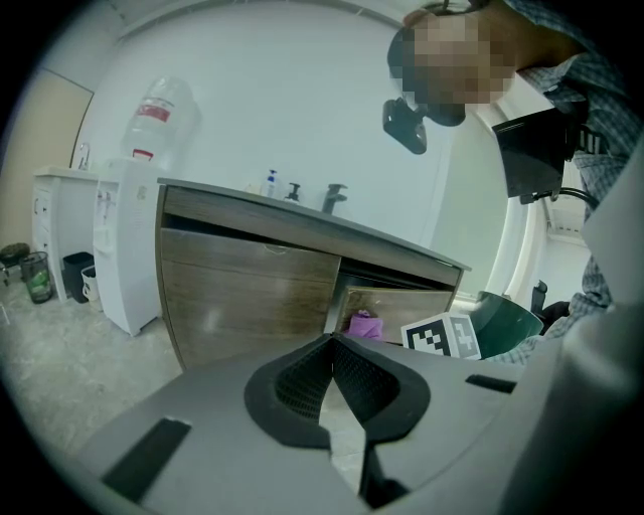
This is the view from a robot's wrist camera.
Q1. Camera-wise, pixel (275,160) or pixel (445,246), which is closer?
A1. Closer: pixel (275,160)

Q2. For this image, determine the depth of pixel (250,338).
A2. About 294 mm.

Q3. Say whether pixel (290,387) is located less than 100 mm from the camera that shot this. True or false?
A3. True.

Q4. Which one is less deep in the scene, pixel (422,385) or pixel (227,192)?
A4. That would be pixel (422,385).

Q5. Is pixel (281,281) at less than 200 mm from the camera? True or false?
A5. False.

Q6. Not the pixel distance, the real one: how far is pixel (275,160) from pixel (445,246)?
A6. Best guess: 1259 mm.

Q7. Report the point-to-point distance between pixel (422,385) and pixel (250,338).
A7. Looks like 350 mm.

